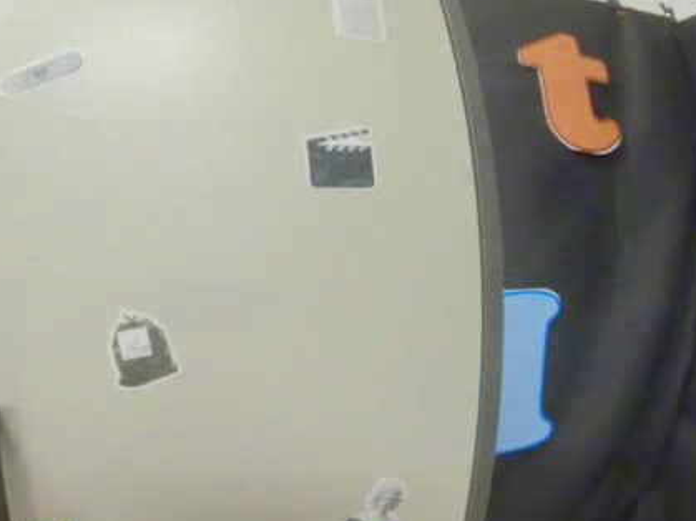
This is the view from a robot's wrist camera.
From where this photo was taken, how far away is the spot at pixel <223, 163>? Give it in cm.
28.1 centimetres from the camera.
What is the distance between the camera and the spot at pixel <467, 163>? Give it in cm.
31.9 centimetres.
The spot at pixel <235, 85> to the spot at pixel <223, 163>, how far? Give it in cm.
About 5.4 centimetres, straight-line.
